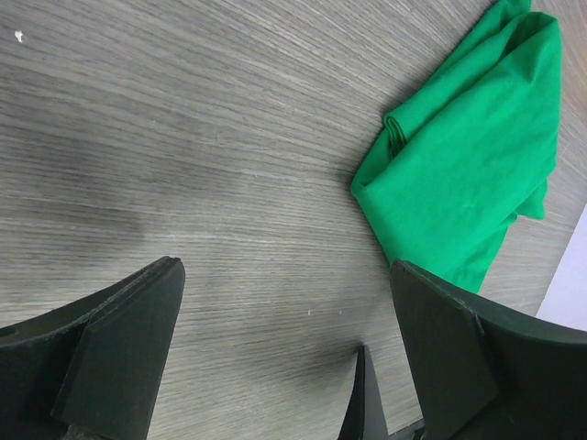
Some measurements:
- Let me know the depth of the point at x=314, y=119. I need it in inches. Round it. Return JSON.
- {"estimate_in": 8}
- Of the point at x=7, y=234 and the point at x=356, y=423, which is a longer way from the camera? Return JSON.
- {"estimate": "point at x=356, y=423"}
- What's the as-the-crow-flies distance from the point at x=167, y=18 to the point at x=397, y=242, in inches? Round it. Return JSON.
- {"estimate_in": 7}
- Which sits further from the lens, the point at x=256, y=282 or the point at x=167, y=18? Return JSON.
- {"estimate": "point at x=256, y=282"}
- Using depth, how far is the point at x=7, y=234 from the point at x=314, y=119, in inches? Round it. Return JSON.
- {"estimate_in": 6}
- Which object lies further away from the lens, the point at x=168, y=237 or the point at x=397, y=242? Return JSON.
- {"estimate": "point at x=397, y=242"}
